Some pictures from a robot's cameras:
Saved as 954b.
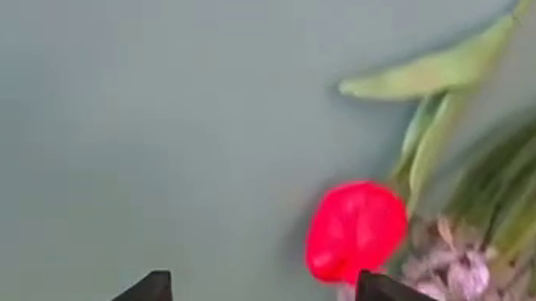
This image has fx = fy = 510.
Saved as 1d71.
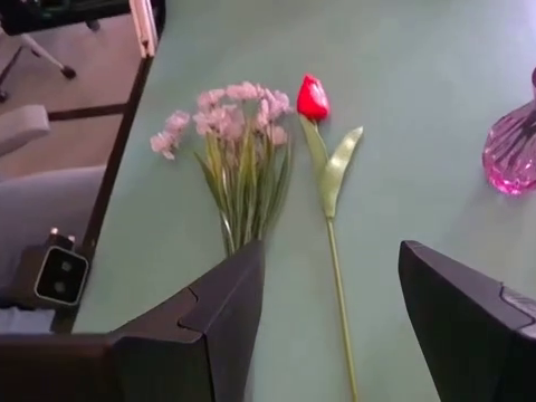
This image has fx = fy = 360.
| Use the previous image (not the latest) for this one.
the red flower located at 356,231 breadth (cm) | 3.2 |
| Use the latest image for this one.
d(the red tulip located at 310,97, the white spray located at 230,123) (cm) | 8.4 |
